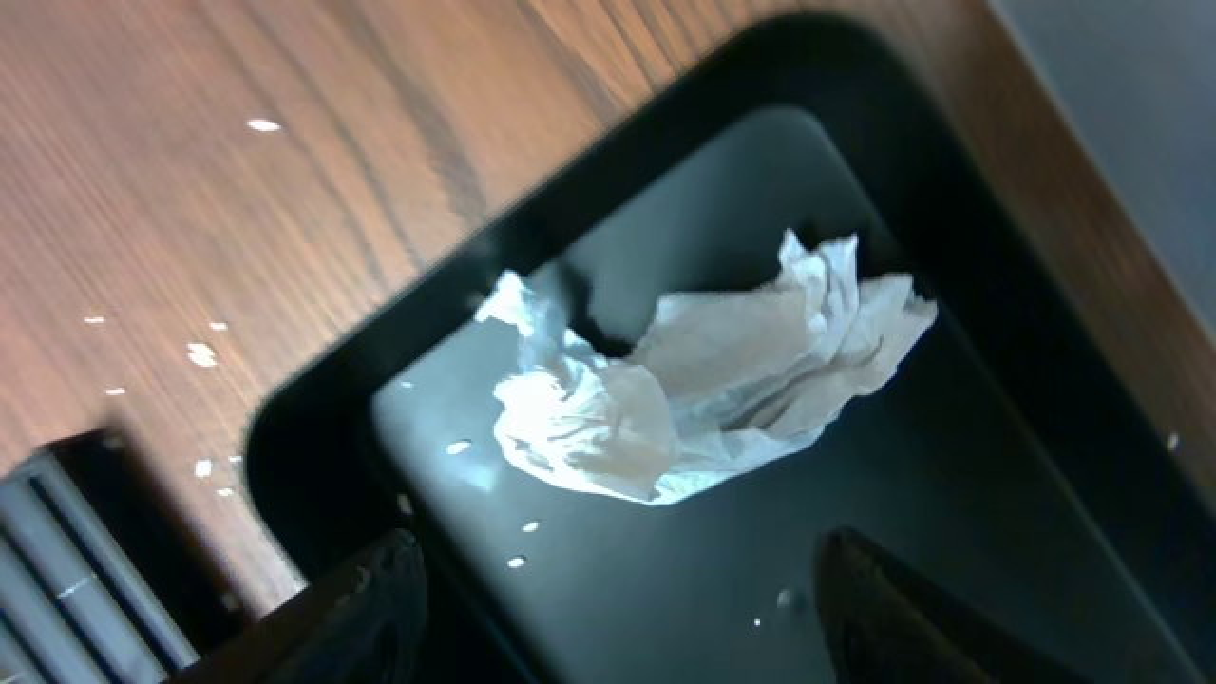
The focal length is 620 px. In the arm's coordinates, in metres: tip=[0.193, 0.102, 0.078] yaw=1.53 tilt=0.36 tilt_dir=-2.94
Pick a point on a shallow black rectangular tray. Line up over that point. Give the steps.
Shallow black rectangular tray: at (994, 466)
Spot straight below the gripper: (626, 474)
Offset right in the picture ≈ 0.101 m
Offset up in the picture ≈ -0.008 m
Picture right, in the arm's axes = (cos(yaw), sin(yaw)) = (cos(1.53), sin(1.53)) = (0.041, 0.999)
Picture up, in the arm's axes = (-sin(yaw), cos(yaw)) = (-0.999, 0.041)
Move = offset right · picture right + offset up · picture up = 0.101 · (0.041, 0.999) + (-0.008) · (-0.999, 0.041) = (0.012, 0.101) m
Target = tip + move = (0.193, 0.102) + (0.012, 0.101) = (0.205, 0.203) m
Length of the move = √(0.012² + 0.101²) = 0.102 m
Lined up already (within 0.02 m)? 0.102 ≥ 0.02, so no
